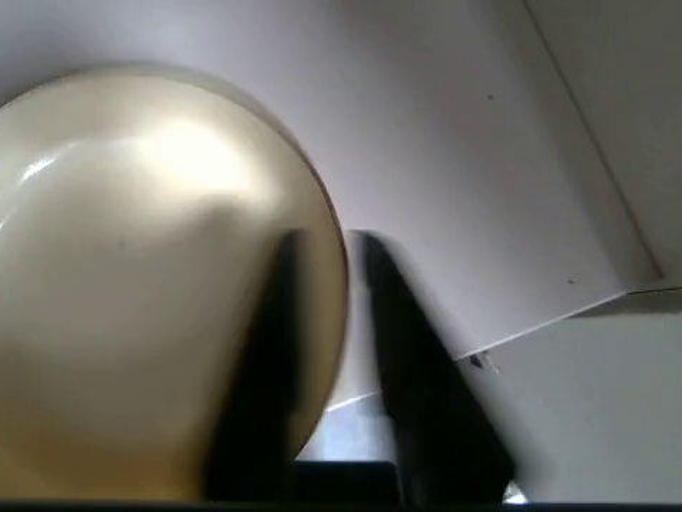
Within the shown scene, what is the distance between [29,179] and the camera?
144 mm

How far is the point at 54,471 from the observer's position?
12.7 centimetres

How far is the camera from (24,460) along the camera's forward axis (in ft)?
0.409

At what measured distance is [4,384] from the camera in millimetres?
132
